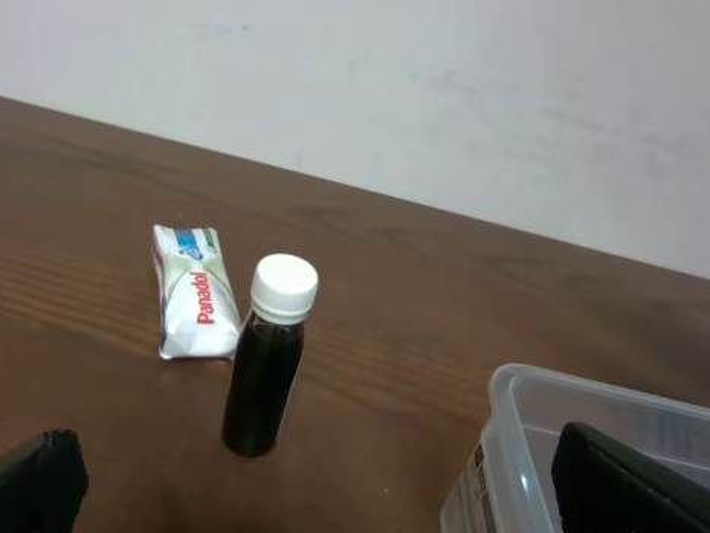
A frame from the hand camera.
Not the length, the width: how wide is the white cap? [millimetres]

28 millimetres

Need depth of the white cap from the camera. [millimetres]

222 millimetres

